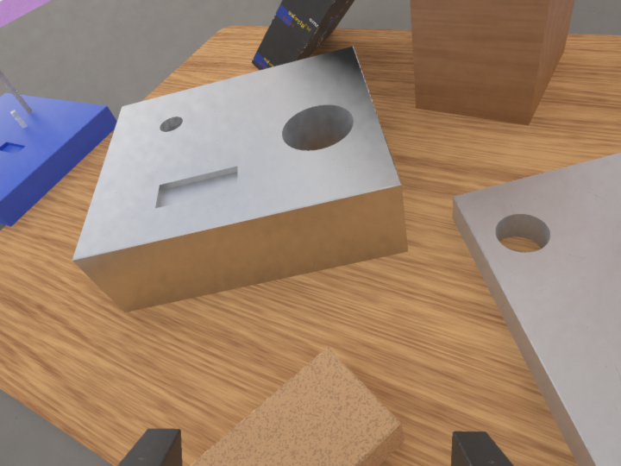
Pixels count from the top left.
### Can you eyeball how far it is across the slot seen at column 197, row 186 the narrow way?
Approximately 1.8 centimeters.

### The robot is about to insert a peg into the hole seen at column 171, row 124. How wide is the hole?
Approximately 1.5 centimeters.

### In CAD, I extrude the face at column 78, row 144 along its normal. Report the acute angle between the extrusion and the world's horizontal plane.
Approximately 0 deg.

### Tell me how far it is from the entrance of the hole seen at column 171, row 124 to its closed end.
Approximately 0.6 centimeters.

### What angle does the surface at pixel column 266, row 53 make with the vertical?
Approximately 0 deg.

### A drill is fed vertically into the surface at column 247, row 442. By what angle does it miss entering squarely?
Approximately 0 deg.

